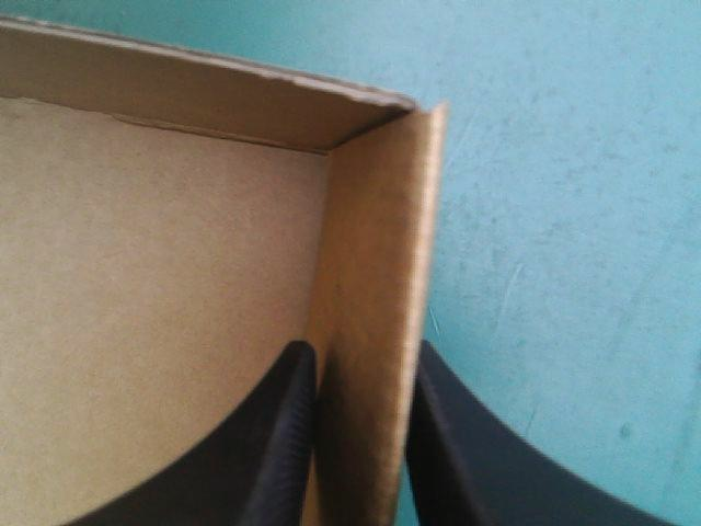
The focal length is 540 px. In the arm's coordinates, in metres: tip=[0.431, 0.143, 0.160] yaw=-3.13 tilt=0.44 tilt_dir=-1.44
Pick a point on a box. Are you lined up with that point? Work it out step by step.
Box: pixel (163, 240)
Spot straight below the gripper: (362, 341)
Gap right in the picture ≈ -0.064 m
Gap up in the picture ≈ 0.034 m
Picture right, in the arm's axes = (cos(yaw), sin(yaw)) = (cos(-3.13), sin(-3.13)) = (-1.000, -0.012)
Picture up, in the arm's axes = (-sin(yaw), cos(yaw)) = (0.012, -1.000)
Move = gap right × picture right + gap up × picture up = -0.064 × (-1.000, -0.012) + 0.034 × (0.012, -1.000) = (0.064, -0.033) m
New position = tip + move = (0.431, 0.143) + (0.064, -0.033) = (0.495, 0.110) m
Length of the move = √(0.064² + (-0.033)²) = 0.072 m
Lined up (within 0.02 m)? 0.072 ≥ 0.02, so no
